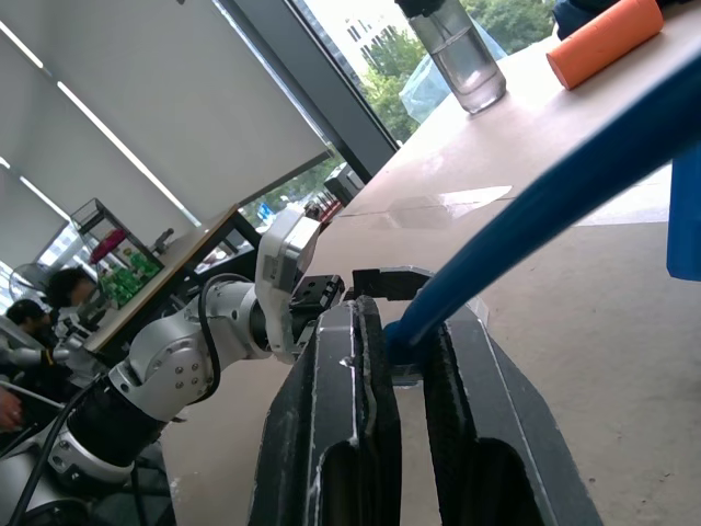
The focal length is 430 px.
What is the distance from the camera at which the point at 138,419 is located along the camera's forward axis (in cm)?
30.0

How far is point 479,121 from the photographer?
0.593 metres

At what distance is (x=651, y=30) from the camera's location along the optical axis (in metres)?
0.432

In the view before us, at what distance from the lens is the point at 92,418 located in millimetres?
294

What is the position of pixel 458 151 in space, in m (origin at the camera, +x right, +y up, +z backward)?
(0.148, 0.146, -0.561)

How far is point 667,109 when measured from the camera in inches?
1.62

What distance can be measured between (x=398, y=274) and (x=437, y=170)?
308 millimetres

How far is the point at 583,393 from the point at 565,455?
16.8 cm

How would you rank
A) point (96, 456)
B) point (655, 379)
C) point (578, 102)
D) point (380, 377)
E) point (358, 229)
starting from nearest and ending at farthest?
point (380, 377)
point (655, 379)
point (96, 456)
point (578, 102)
point (358, 229)

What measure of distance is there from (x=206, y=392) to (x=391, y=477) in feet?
0.943

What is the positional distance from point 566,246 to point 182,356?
0.272m

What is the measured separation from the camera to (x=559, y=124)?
0.432m

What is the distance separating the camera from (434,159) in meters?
0.599

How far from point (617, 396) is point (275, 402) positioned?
0.603ft

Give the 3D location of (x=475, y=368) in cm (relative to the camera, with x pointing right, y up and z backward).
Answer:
(2.1, -1.7, -6.8)

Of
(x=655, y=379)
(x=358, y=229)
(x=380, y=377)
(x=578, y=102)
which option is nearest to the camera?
(x=380, y=377)

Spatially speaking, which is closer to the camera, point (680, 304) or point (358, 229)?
point (680, 304)

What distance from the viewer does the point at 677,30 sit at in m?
0.421

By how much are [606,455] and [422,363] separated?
0.144 m

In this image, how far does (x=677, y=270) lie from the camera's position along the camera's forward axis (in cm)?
18.7

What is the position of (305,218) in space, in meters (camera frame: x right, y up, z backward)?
(-0.025, 0.029, -0.277)

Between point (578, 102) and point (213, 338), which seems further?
point (578, 102)

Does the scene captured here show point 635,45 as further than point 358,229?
No
